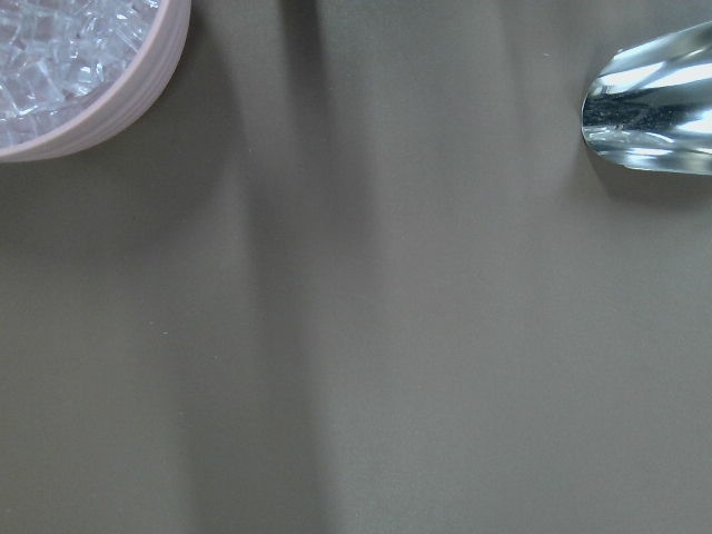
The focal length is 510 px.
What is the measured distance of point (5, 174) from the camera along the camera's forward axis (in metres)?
0.331

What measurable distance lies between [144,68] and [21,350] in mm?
208

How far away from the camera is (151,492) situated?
326 mm

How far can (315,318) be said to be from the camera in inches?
12.79

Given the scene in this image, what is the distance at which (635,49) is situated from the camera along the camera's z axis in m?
0.312

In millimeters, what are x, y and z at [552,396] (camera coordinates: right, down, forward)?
(121, 82, 320)

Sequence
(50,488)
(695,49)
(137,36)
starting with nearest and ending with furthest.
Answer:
(137,36)
(695,49)
(50,488)

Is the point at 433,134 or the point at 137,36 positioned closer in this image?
the point at 137,36

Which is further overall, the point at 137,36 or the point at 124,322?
the point at 124,322

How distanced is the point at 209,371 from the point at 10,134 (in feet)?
0.559

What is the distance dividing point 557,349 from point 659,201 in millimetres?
112

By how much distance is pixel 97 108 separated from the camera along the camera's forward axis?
231 millimetres

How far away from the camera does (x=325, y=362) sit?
0.324 metres

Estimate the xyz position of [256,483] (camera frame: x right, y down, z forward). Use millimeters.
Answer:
(-64, 138, 325)

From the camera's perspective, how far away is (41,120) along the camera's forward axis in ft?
0.866

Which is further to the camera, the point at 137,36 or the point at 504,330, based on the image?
the point at 504,330

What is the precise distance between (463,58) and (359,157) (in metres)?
0.090

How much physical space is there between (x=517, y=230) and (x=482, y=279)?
3.8cm

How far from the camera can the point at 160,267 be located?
32.8 cm

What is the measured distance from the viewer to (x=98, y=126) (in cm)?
24.9

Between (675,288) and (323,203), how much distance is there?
226 mm

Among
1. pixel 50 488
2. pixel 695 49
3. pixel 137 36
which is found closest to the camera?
pixel 137 36

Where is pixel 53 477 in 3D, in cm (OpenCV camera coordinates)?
(-19.4, 13.6, 32.8)
